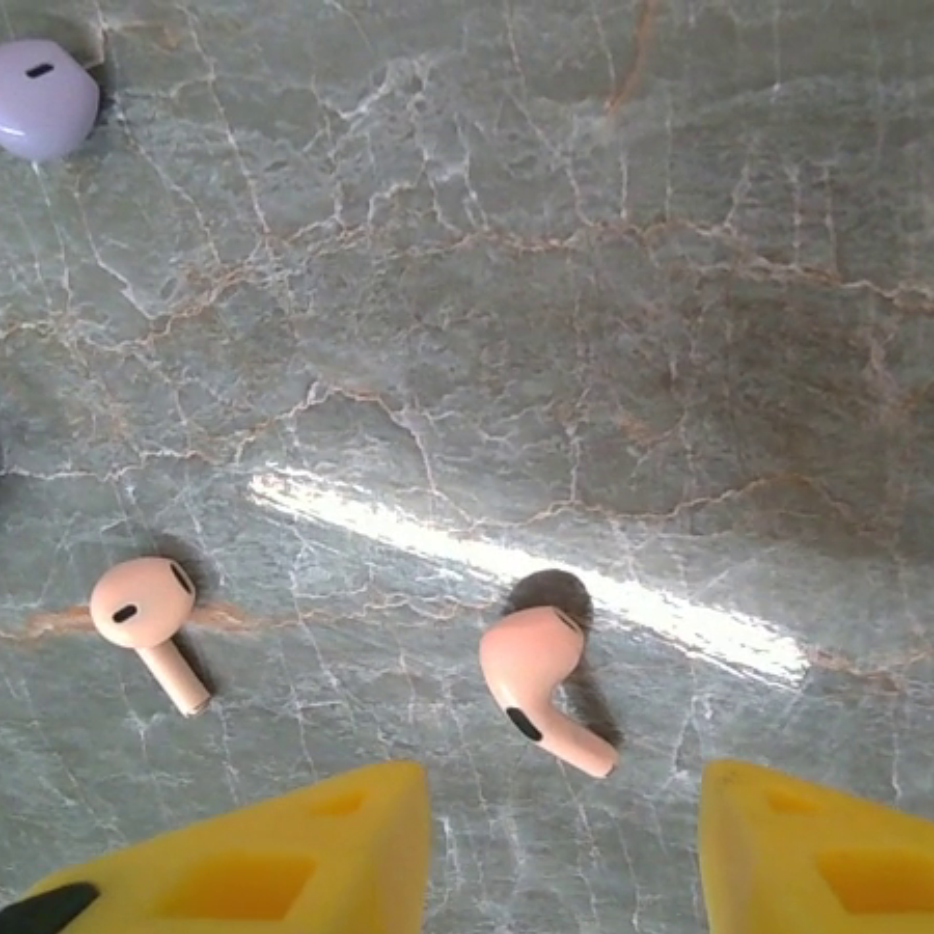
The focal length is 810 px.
**Going to the lilac earbud located at (19, 88) and then back again, does the gripper move rightward first, in the camera's view?**
No.

**A puck slides from the lilac earbud located at (19, 88) horizontally toward the right border of the image. Will it go over the image's central vertical line?**
Yes.

